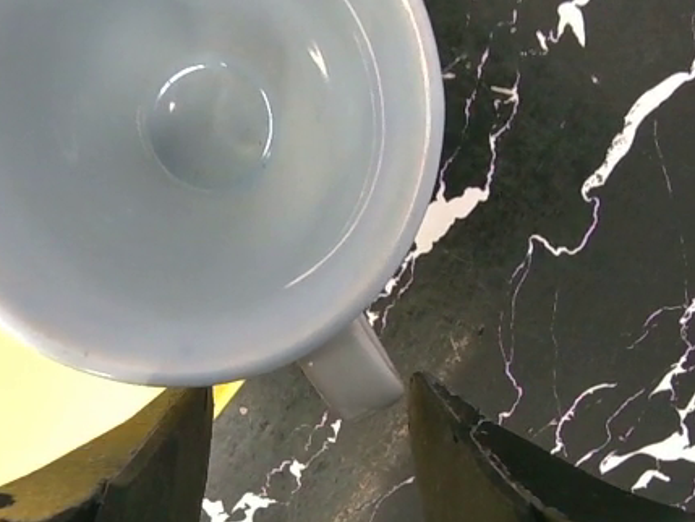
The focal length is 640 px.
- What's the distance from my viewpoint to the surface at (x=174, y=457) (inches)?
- Approximately 4.2 inches.
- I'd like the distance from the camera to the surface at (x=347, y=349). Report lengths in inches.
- 4.7 inches or so.
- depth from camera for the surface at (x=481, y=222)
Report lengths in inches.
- Maybe 8.1 inches.
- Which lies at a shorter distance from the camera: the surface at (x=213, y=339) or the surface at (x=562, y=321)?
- The surface at (x=213, y=339) is in front.
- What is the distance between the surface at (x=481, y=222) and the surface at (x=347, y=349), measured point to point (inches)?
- My estimate is 4.0 inches.
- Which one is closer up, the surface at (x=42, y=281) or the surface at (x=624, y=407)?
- The surface at (x=42, y=281) is nearer the lens.
